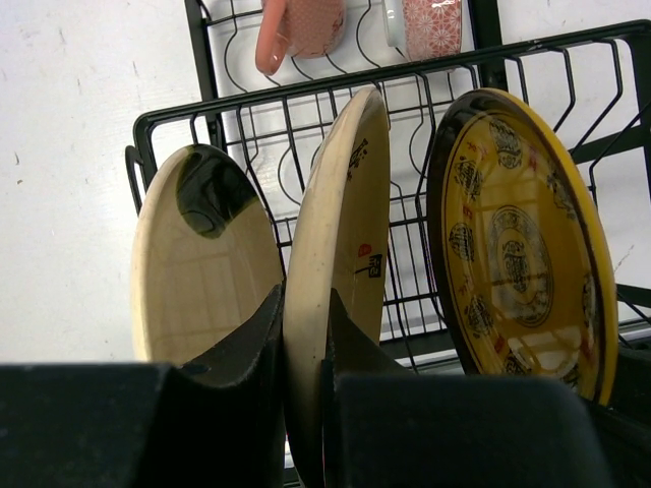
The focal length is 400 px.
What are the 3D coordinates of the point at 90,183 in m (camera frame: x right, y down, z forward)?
(-0.262, -0.071, 0.442)

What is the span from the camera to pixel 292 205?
1.410 ft

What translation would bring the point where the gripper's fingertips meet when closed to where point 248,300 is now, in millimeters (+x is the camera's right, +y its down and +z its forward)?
(-35, 12, 68)

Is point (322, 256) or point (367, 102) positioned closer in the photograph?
point (322, 256)

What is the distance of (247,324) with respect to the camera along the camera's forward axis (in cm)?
10.3

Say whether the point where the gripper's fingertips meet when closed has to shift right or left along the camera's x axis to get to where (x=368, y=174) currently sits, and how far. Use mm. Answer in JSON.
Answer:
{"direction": "right", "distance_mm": 27}

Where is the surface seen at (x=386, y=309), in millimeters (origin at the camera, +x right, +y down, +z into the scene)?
(69, 71, 447)

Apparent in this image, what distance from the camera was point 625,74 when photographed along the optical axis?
44.0 centimetres

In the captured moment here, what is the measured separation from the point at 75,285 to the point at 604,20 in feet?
2.170

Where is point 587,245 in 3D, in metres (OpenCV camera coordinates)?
(0.088, 0.000, 0.132)

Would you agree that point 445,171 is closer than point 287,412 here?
No

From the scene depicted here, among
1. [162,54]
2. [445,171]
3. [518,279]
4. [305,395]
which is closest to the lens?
[305,395]

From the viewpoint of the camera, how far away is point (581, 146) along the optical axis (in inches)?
10.48

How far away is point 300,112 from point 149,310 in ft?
1.145

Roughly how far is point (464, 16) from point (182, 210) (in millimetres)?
412

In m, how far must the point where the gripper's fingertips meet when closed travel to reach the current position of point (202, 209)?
0.070

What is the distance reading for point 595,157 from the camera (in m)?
0.256

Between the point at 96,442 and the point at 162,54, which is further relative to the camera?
the point at 162,54

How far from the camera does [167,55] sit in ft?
1.423

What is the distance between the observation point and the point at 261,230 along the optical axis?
23.3cm

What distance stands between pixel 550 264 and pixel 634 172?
1.303 feet

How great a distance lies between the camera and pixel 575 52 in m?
0.438

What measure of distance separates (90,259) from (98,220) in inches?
1.81

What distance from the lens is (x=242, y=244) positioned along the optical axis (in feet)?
0.711

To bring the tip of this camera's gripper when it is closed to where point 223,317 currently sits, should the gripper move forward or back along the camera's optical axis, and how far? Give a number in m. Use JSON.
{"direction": "forward", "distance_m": 0.044}

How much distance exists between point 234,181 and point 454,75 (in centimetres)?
32.0

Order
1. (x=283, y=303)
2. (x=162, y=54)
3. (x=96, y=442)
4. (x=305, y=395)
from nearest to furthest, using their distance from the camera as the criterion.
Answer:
(x=96, y=442), (x=305, y=395), (x=283, y=303), (x=162, y=54)
